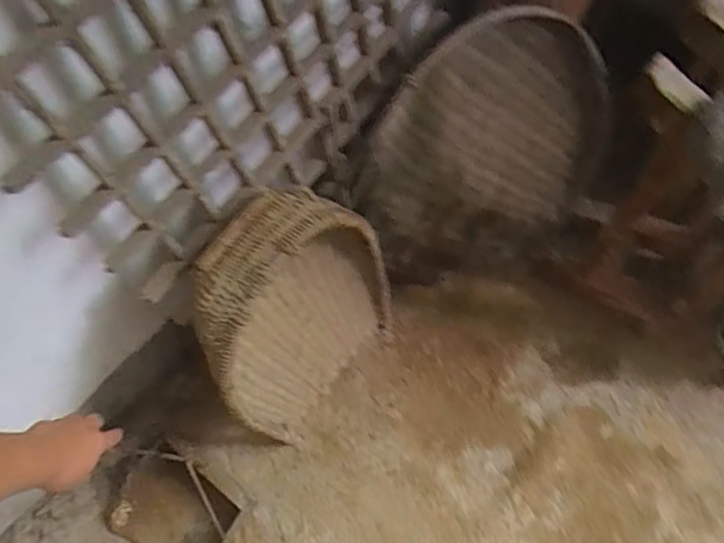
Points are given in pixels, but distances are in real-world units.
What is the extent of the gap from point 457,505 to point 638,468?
422 mm

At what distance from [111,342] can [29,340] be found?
0.251 m

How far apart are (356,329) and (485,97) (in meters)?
0.632

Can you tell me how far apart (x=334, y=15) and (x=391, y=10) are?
4.94 inches

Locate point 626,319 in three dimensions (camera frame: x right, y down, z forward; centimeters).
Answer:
(66.8, 12.1, 140.5)

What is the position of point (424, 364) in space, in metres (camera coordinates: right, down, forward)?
(0.156, 0.231, 1.387)

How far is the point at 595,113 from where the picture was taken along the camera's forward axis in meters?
1.432

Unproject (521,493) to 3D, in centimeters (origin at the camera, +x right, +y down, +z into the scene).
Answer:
(35.8, 49.9, 125.2)

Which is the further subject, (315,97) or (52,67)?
(315,97)

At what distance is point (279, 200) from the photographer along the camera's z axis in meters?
0.954

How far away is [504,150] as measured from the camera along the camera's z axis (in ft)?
4.765

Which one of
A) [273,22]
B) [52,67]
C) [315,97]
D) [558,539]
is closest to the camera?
[52,67]

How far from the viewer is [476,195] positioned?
4.864 feet

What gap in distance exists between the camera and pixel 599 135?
140.8 cm

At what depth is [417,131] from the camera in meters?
1.297

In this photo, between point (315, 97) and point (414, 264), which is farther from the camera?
point (414, 264)

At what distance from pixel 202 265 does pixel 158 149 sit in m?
0.195

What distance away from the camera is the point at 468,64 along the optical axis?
4.017ft

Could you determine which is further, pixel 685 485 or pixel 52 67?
pixel 685 485

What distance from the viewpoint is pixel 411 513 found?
4.034ft

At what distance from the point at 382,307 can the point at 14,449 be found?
0.863m

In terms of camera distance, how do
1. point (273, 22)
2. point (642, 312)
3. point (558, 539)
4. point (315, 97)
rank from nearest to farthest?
point (273, 22) → point (315, 97) → point (558, 539) → point (642, 312)

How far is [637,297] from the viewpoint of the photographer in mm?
1386
